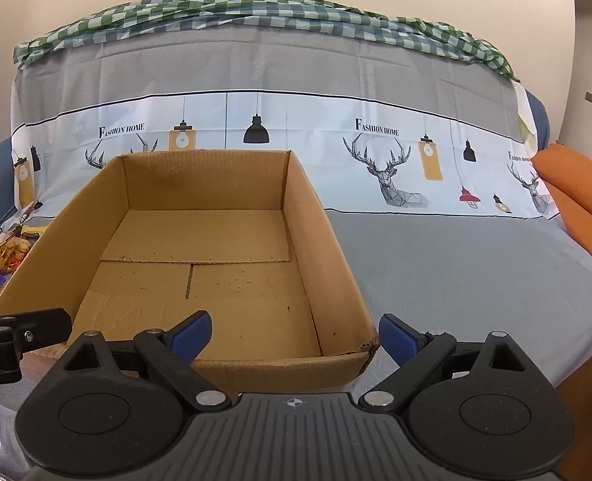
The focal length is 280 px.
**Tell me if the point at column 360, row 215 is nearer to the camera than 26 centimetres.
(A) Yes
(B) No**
(B) No

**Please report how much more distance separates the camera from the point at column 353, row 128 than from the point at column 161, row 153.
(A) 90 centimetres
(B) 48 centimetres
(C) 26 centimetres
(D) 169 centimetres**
(C) 26 centimetres

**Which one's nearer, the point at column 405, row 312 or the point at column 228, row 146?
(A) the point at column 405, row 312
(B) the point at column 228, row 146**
(A) the point at column 405, row 312

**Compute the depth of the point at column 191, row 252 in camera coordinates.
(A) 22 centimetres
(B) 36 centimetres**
(B) 36 centimetres

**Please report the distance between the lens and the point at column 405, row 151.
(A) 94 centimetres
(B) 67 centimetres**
(B) 67 centimetres

